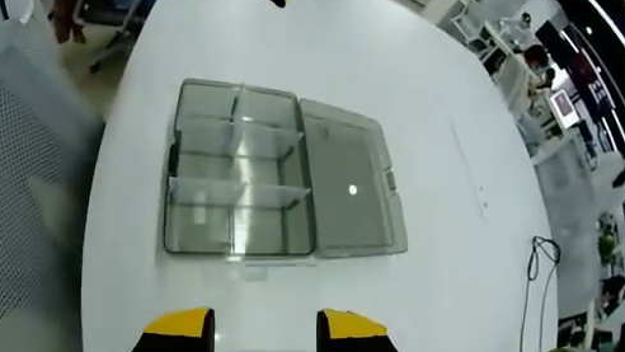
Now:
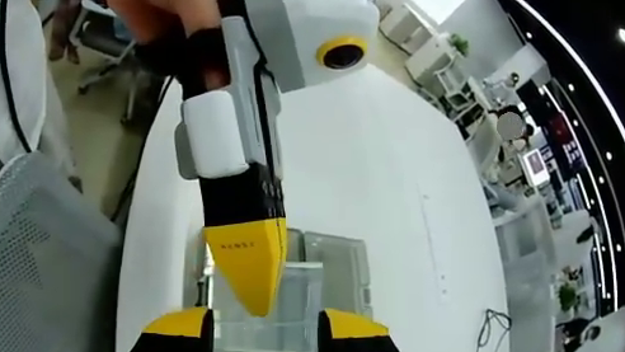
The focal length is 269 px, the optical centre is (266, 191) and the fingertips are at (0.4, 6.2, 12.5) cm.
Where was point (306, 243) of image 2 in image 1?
[305, 115]
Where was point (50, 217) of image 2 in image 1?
[23, 83]
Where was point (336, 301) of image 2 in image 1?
[350, 183]
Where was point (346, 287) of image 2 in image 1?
[362, 169]
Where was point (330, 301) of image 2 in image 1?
[344, 182]
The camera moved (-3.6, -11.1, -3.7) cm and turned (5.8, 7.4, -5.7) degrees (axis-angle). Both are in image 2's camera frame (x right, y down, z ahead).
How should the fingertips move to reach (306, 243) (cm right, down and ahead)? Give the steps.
Match in image 1: (305, 115)
Lens distortion: small
With the camera's turn undone = (305, 115) rotated by (-5.8, -7.4, 5.7) degrees = (275, 147)
Shift in y = 147 - 243 = -96 px
Pixels from centre = 147 - 191 = -44 px
Depth = (focal length * move down - pixels from centre * move ahead) / shift = (269 * (-11.1) - (-44) * (-3.7)) / (-96) = (-2985.9 - 162.8) / (-96) = -3148.7 / (-96) = 32.8 cm
Right of the camera ≈ 5.0 cm
Down from the camera ≈ 6.5 cm
From the fingertips = (right, down, depth) - fingertips = (5.0, 6.5, 32.8) - (0.4, 6.2, 12.5) = (4.6, 0.3, 20.3) cm
Between the fingers? no
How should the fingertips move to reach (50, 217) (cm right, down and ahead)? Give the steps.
Match in image 1: (23, 83)
Lens distortion: too large to triangulate
Depth by eye ≈ 15.2 cm
Right of the camera ≈ -16.1 cm
Down from the camera ≈ 2.0 cm
From the fingertips = (right, down, depth) - fingertips = (-16.1, 2.0, 15.2) - (0.4, 6.2, 12.5) = (-16.5, -4.2, 2.7) cm
Between the fingers? no
